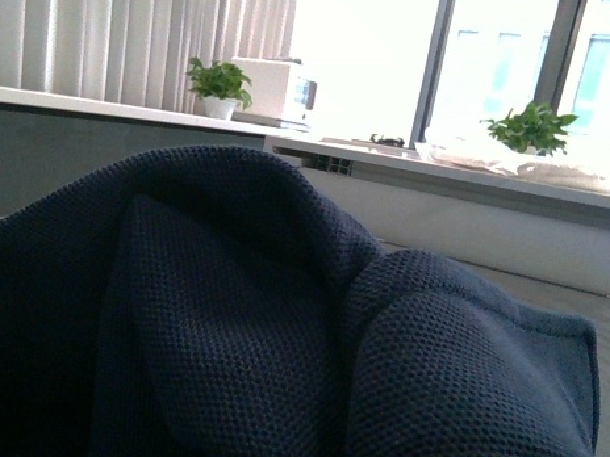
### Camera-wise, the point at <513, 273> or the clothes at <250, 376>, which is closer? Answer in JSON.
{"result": "clothes at <250, 376>"}

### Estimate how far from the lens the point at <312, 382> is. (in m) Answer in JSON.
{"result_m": 0.064}

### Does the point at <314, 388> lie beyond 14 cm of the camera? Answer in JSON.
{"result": false}

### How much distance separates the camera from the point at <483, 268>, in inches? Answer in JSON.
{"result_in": 29.0}

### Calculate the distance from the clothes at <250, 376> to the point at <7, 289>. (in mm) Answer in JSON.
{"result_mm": 44}

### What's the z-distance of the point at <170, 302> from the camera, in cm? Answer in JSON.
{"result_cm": 6.7}

